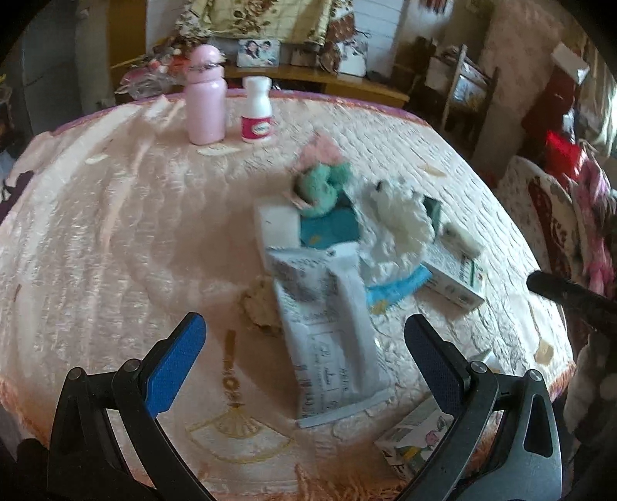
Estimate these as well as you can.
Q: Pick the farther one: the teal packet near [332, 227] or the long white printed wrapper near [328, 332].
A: the teal packet
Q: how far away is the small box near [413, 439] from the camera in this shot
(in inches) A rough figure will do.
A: 4 inches
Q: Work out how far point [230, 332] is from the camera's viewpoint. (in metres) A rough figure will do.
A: 0.17 metres
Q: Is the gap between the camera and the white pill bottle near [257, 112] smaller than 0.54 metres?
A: yes
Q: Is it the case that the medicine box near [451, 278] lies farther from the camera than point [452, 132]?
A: no
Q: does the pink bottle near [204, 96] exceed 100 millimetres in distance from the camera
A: yes
